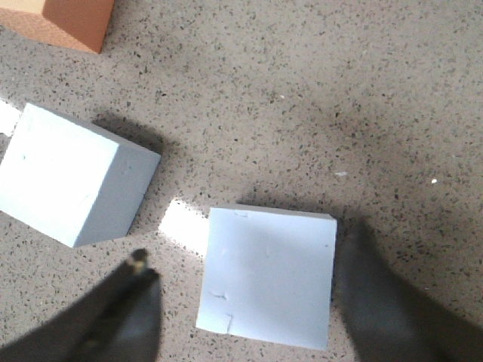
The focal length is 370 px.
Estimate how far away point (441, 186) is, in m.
0.22
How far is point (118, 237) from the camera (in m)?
0.24
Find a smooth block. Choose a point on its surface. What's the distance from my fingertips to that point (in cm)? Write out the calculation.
Where the fingertips would meet: at (248, 274), depth ≈ 11.7 cm
Smooth block: at (267, 282), depth ≈ 17.2 cm
Forward = object depth - fingertip depth = 17.2 - 11.7 = 5.5 cm
Right of the fingertips ≈ 1.0 cm
Down from the fingertips ≈ 1.9 cm
Total distance = √(forward² + right² + down²) = √(5.5² + 1.0² + 1.9²) = 5.9 cm
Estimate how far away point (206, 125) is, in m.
0.24
